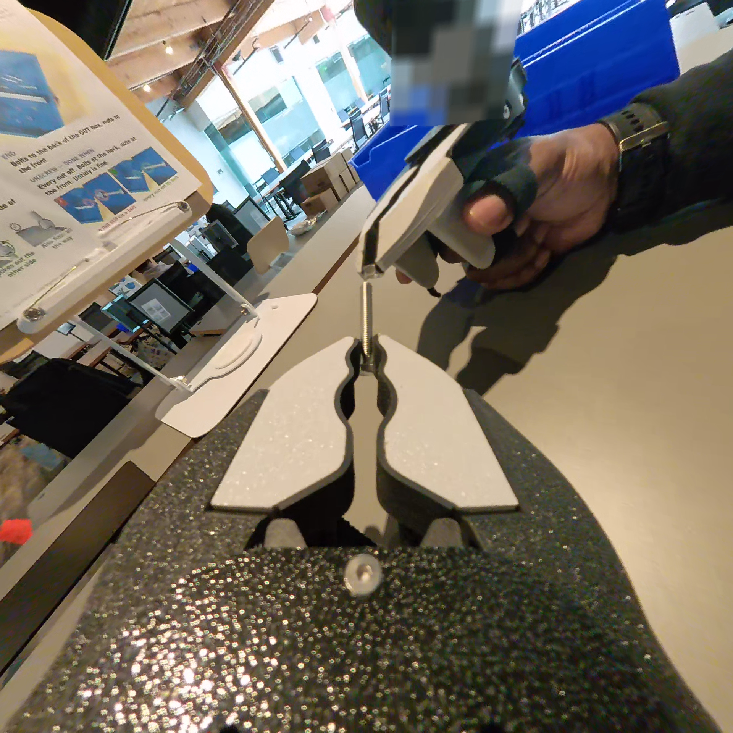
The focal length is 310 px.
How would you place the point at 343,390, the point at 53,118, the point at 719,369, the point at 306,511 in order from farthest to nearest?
1. the point at 53,118
2. the point at 719,369
3. the point at 343,390
4. the point at 306,511

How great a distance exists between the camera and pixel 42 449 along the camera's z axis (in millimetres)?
2909

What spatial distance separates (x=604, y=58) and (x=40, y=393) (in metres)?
3.490

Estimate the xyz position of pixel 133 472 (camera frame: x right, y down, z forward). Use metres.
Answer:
(-0.251, 0.114, 0.332)

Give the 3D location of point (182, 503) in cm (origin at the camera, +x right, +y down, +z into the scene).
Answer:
(-3.8, 2.8, 6.4)

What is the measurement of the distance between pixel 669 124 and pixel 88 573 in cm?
51.6

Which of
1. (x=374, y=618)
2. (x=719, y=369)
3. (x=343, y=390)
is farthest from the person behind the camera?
(x=719, y=369)

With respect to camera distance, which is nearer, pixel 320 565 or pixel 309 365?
pixel 320 565

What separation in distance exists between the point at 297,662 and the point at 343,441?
4.3 centimetres

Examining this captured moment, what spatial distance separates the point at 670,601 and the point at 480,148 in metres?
0.191

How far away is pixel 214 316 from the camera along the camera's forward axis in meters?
2.087

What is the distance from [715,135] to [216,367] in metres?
0.458

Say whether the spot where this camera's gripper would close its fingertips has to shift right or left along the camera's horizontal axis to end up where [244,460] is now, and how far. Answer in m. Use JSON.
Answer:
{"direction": "left", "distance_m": 0.029}

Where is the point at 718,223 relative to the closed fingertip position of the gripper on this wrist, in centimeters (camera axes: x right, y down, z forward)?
(21.7, -7.8, 4.5)

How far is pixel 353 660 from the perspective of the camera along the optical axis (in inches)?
1.63

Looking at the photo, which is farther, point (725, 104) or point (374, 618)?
point (725, 104)

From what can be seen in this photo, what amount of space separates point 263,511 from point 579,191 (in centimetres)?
23.3

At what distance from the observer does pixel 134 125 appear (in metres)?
0.357

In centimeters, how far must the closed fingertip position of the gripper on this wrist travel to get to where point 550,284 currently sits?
16.3

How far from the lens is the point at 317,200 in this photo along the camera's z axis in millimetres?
2478

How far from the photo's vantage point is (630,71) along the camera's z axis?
24.2cm

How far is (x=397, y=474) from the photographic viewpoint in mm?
71

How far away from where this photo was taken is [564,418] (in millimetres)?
156

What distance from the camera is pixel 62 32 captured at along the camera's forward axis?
330mm

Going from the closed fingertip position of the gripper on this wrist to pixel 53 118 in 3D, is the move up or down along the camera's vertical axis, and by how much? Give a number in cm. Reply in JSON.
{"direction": "up", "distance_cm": 24.2}

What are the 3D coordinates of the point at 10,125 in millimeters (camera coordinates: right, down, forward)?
(-339, -230, 293)
